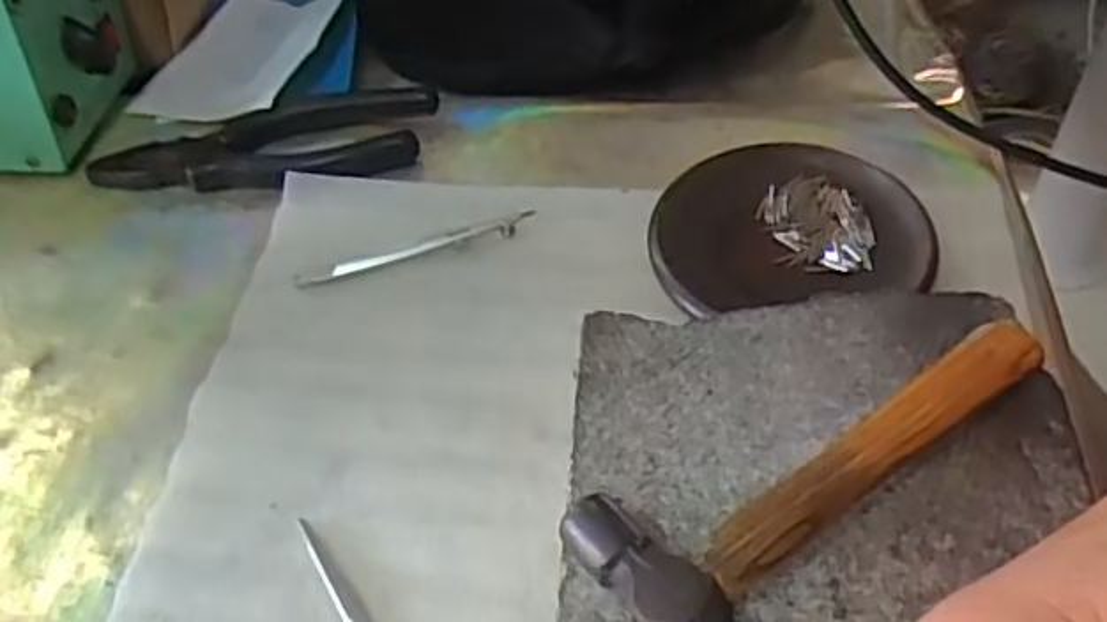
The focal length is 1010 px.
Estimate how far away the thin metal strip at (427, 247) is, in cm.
44.6
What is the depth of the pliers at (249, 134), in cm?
48.9
